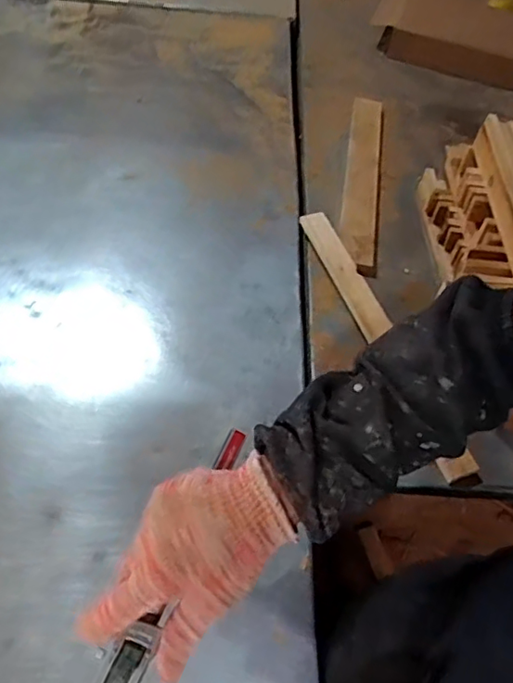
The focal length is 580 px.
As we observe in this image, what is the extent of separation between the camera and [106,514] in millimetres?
761

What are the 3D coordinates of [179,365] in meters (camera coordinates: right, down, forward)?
(-0.118, 0.037, 0.892)

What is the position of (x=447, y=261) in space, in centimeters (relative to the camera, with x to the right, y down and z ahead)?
(35.1, -14.7, 104.5)

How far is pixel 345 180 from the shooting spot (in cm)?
115.7

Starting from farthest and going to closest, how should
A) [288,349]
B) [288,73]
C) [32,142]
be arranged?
[288,73] > [32,142] > [288,349]

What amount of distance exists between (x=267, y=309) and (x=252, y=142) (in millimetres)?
475

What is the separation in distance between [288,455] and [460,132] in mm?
1185

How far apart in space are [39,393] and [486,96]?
4.507 ft

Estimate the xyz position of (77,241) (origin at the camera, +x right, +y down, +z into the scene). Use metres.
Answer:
(-0.322, -0.181, 1.035)

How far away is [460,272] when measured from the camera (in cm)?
83.9

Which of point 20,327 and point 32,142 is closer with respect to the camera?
point 20,327

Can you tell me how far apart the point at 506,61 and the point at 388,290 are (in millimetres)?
919

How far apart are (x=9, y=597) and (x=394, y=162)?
1.087 meters

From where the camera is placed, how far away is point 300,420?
1.395 ft

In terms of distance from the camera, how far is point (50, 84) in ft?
4.393

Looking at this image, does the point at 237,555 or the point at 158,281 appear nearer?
the point at 237,555

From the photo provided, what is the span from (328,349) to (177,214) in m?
0.379

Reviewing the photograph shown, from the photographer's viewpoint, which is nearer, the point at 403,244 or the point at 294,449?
the point at 294,449

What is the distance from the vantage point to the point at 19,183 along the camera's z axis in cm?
115.0

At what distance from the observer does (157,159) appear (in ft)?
3.938

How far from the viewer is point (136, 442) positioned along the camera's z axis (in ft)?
2.666

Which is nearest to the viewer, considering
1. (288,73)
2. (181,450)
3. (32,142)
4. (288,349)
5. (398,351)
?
(398,351)

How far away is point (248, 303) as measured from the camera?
0.972 m
